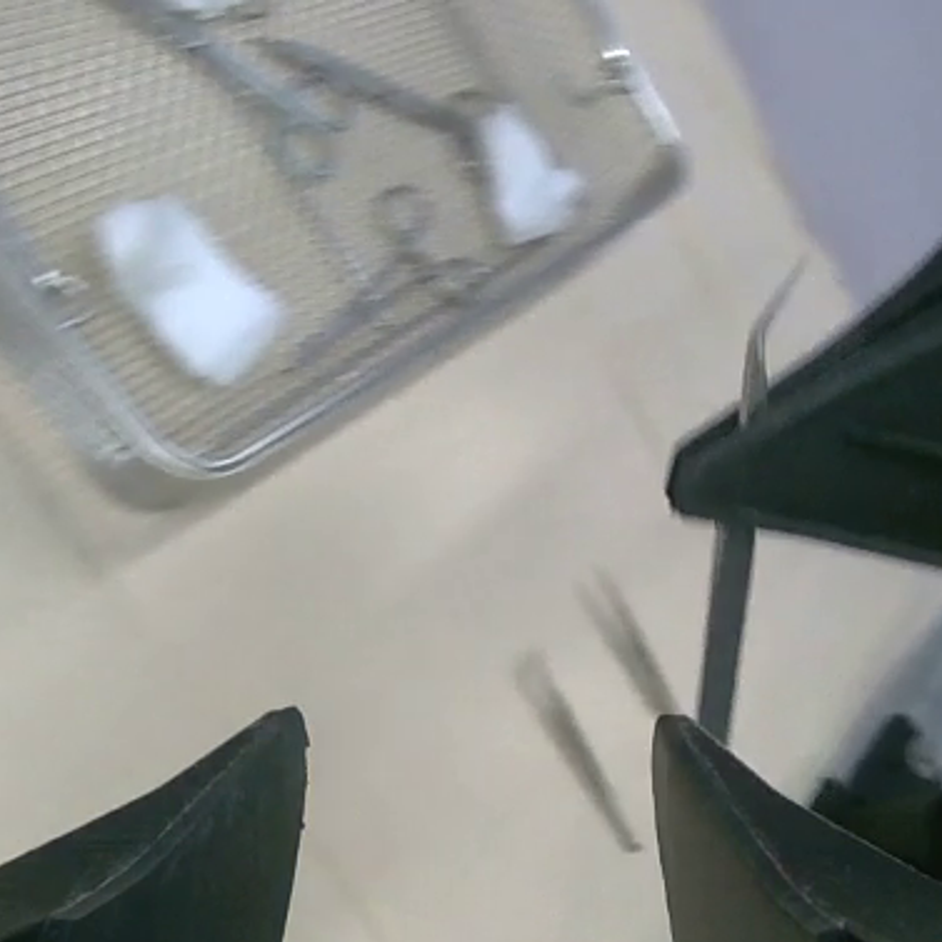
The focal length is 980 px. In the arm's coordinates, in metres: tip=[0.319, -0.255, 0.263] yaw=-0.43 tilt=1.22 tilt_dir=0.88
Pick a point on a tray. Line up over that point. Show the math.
Tray: pixel (1, 123)
Spot straight below the gripper: (94, 815)
Error right in the image ≈ -0.064 m
Error up in the image ≈ 0.253 m
Image right, in the arm's axes = (cos(yaw), sin(yaw)) = (cos(-0.43), sin(-0.43)) = (0.909, -0.417)
Image up, in the arm's axes = (-sin(yaw), cos(yaw)) = (0.417, 0.909)
Move = error right · image right + error up · image up = -0.064 · (0.909, -0.417) + 0.253 · (0.417, 0.909) = (0.047, 0.257) m
New position = tip + move = (0.319, -0.255) + (0.047, 0.257) = (0.366, 0.002) m
Distance to move = √(0.047² + 0.257²) = 0.261 m
Already lined up (within 0.02 m)? 0.261 ≥ 0.02, so no
